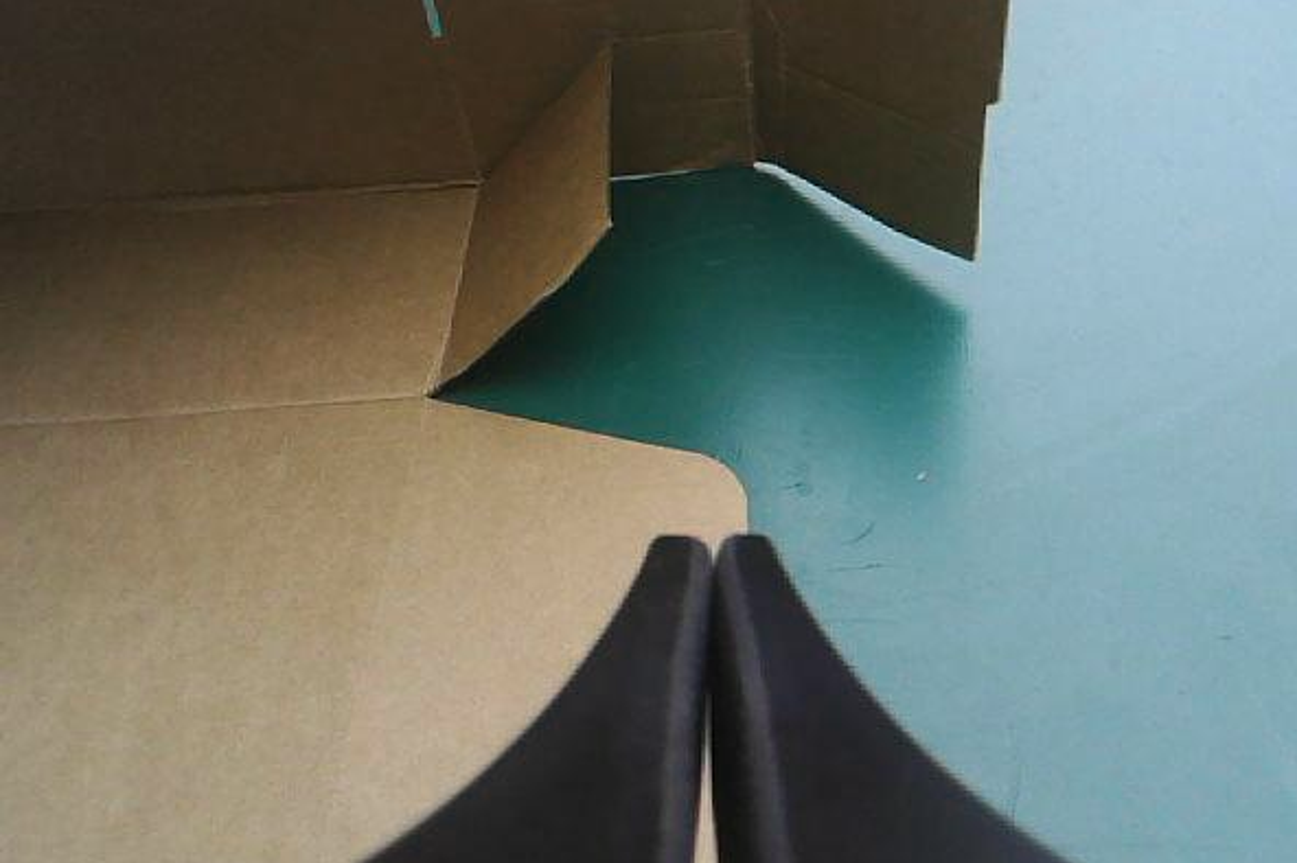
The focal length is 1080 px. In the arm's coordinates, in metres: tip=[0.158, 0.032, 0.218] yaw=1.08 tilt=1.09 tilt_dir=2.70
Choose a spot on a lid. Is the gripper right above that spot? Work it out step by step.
Lid: at (266, 601)
Where the gripper would land: below the image
Error right in the image ≈ -0.127 m
Error up in the image ≈ 0.076 m
Image right, in the arm's axes = (cos(yaw), sin(yaw)) = (cos(1.08), sin(1.08)) = (0.471, 0.882)
Image up, in the arm's axes = (-sin(yaw), cos(yaw)) = (-0.882, 0.471)
Move = error right × image right + error up × image up = -0.127 × (0.471, 0.882) + 0.076 × (-0.882, 0.471) = (-0.127, -0.076) m
Goal = tip + move = (0.158, 0.032) + (-0.127, -0.076) = (0.031, -0.044) m
Distance to move = √((-0.127)² + (-0.076)²) = 0.148 m
Lined up (within 0.02 m)? 0.148 ≥ 0.02, so no
